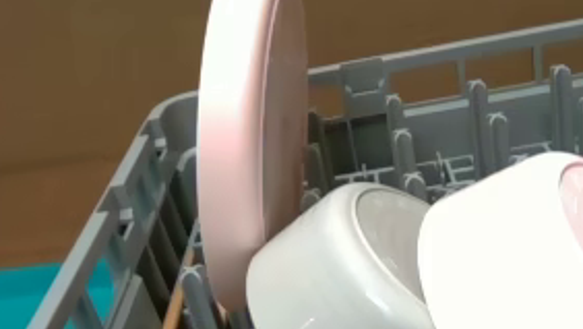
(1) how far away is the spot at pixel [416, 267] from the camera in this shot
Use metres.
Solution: 0.236 m
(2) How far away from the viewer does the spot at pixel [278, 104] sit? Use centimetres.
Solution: 29.7 cm
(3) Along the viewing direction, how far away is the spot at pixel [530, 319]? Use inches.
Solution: 7.9 in
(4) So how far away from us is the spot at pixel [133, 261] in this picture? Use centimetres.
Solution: 36.6 cm
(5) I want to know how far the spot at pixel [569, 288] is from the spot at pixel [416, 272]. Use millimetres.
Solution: 54 mm
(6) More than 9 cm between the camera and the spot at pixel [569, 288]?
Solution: yes
